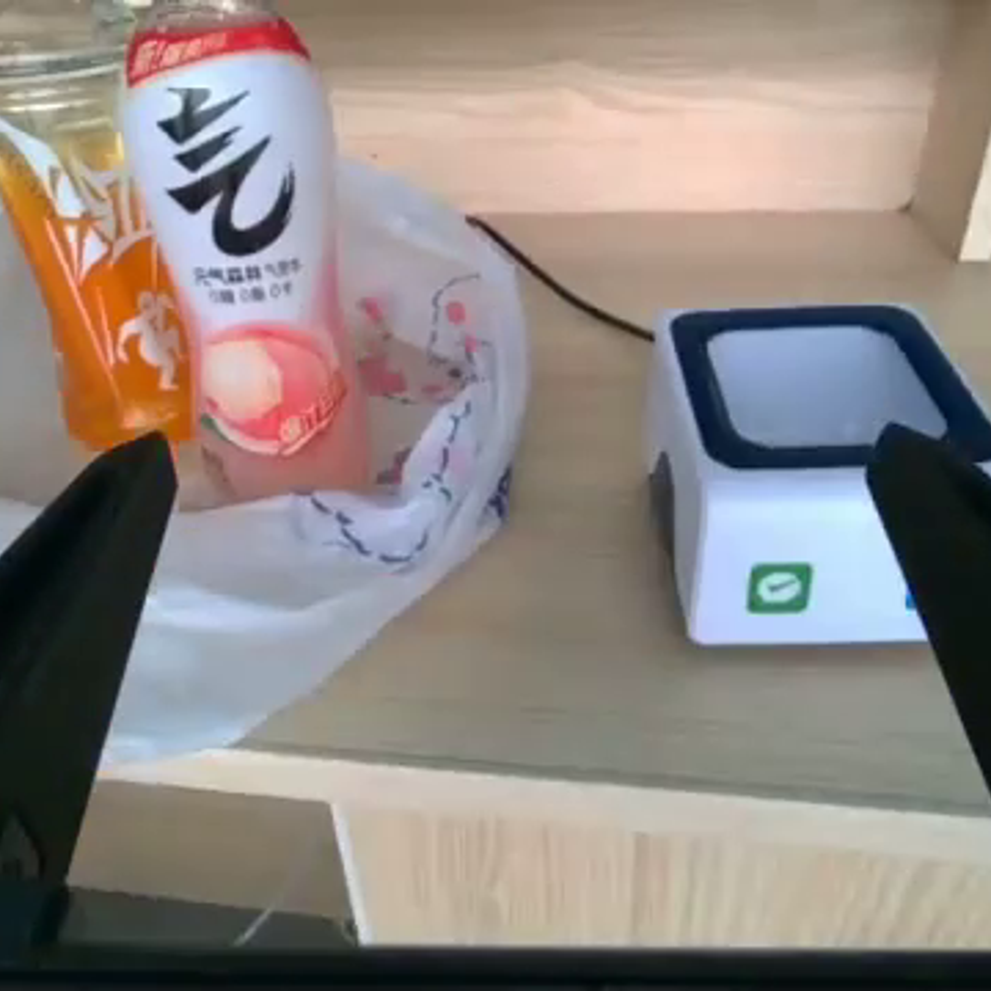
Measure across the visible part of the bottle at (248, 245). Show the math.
Actual size ≈ 5.5 cm
Edges: (162, 256), (335, 236)
Size in the image = √((335 - 162)² + (256 - 236)²) = 174 px
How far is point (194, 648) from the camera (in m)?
0.260
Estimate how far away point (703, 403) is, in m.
0.291
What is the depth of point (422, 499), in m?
0.297
